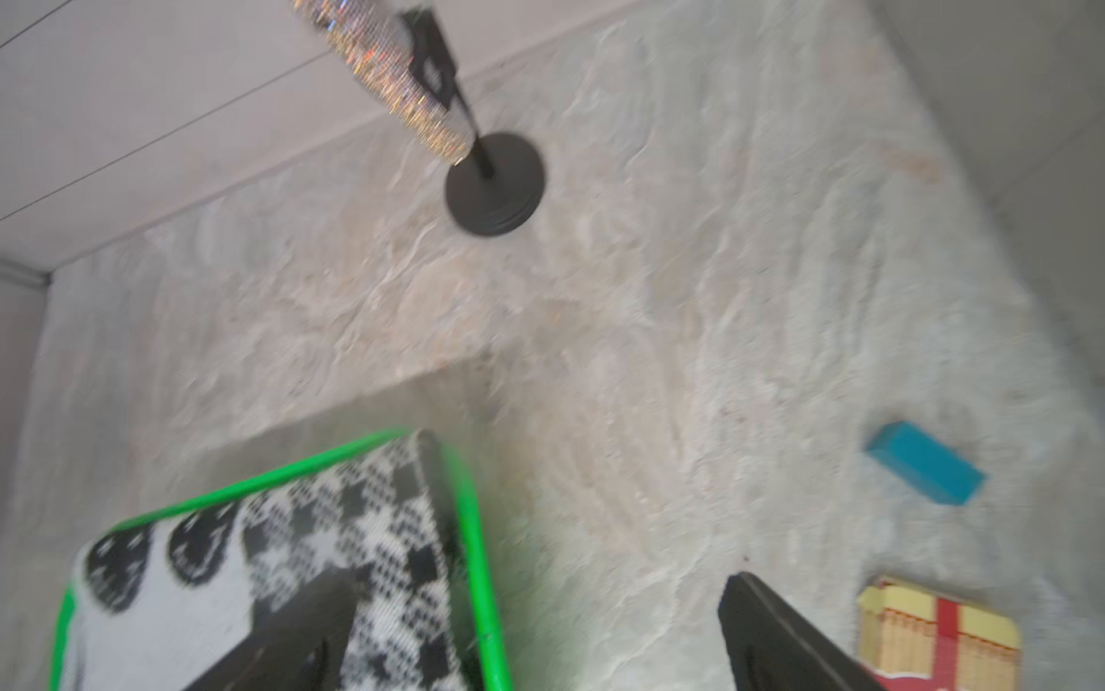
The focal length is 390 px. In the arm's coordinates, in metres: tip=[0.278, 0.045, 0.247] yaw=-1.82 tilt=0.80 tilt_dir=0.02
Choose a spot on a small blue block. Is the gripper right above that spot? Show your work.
Small blue block: pixel (923, 470)
Going straight down, the gripper lands at: (623, 513)
Offset right in the picture ≈ 0.201 m
Offset up in the picture ≈ 0.029 m
Picture right, in the arm's axes = (cos(yaw), sin(yaw)) = (cos(-1.82), sin(-1.82)) = (-0.247, -0.969)
Picture up, in the arm's axes = (-sin(yaw), cos(yaw)) = (0.969, -0.247)
Move = offset right × picture right + offset up × picture up = 0.201 × (-0.247, -0.969) + 0.029 × (0.969, -0.247) = (-0.022, -0.202) m
Goal = tip + move = (0.278, 0.045) + (-0.022, -0.202) = (0.256, -0.157) m
Distance to move = √((-0.022)² + (-0.202)²) = 0.203 m
Lined up (within 0.02 m)? 0.203 ≥ 0.02, so no
